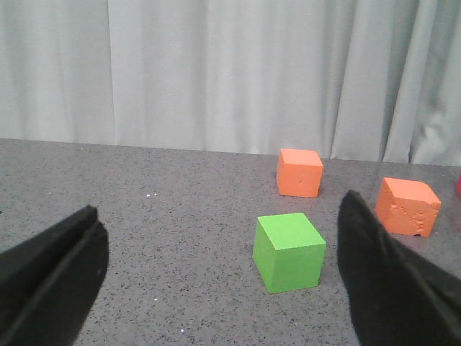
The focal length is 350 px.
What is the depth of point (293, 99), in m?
0.685
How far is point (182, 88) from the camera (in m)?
0.679
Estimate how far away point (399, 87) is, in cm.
67.5
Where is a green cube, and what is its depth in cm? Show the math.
Position in the image: (289, 251)
Edge pixels: (286, 214), (293, 289)
Apparent size = sqrt((293 - 286)^2 + (289 - 214)^2) = 75 px
Actual size ≈ 8.4 cm
Depth = focal length * actual size / apparent size = 350 * 8.4 / 75 = 39.2 cm
